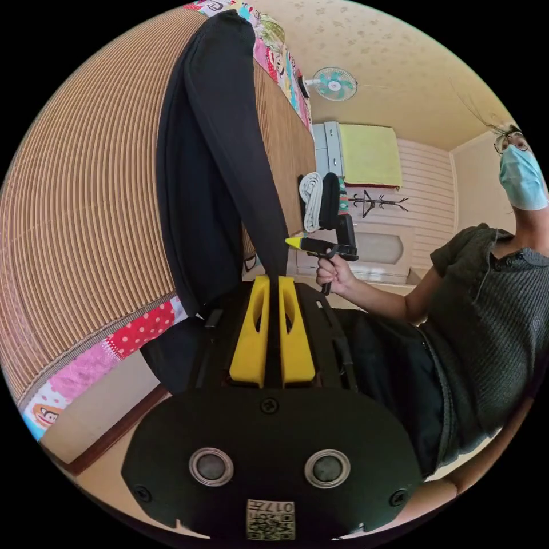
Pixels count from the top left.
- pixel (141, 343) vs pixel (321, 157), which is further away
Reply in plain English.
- Pixel (321, 157) lies farther out.
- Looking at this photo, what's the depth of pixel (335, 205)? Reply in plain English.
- 3.5 feet.
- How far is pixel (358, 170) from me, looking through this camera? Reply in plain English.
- I'd say 6.3 feet.
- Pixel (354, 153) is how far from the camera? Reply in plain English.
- Somewhere near 5.9 feet.
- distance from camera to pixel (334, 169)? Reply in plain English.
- Depth: 6.3 feet.
